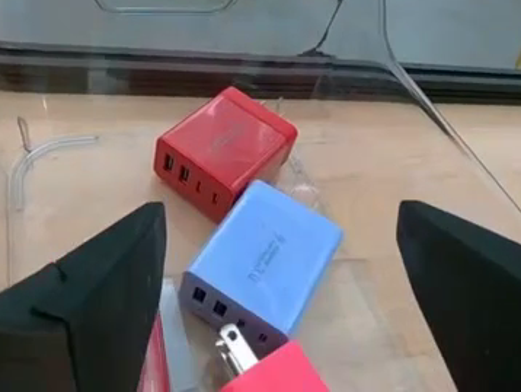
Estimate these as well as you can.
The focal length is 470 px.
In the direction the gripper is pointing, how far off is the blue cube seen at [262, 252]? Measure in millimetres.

63 mm.

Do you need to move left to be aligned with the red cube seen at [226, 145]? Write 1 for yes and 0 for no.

1

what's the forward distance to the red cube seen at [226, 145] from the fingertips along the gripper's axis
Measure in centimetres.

11.5 cm.

